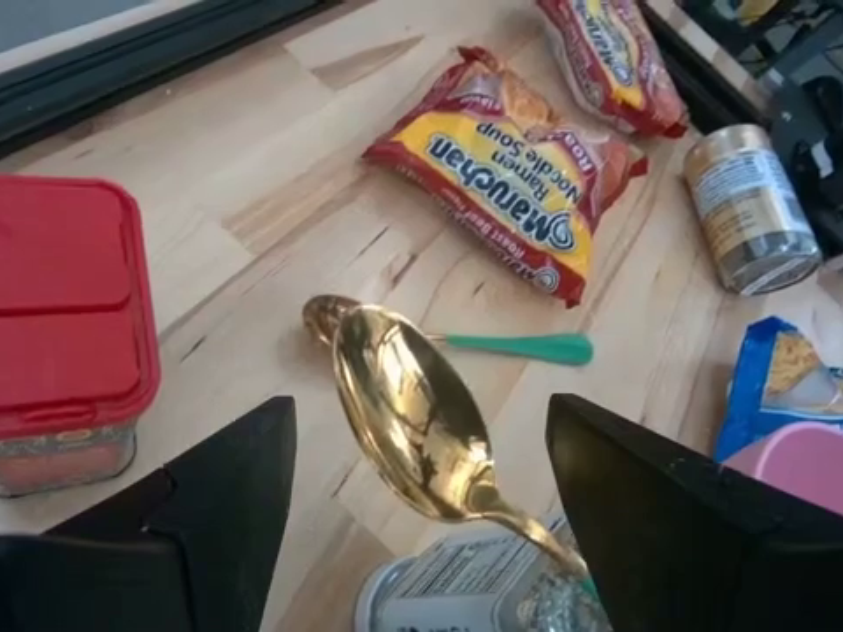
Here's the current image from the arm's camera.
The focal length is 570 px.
For the gold spoon at [418, 430] to reach the tin at [464, 588], which vertical direction in the image does it need to move? Down.
is the tin at [464, 588] down or up from the green handle at [513, 348] in the frame Down.
Would you say the green handle at [513, 348] is to the right of my fingertips? Return a boolean. True
To open up space between the gripper and the tin at [464, 588], which way should the gripper move sideways? Left.
Does sliding the green handle at [513, 348] across to the tin at [464, 588] bring it closer to the camera or take it farther from the camera? Closer.
Answer farther or closer: relative to the camera, which way must the green handle at [513, 348] move to reach the gold spoon at [418, 430]? Closer.
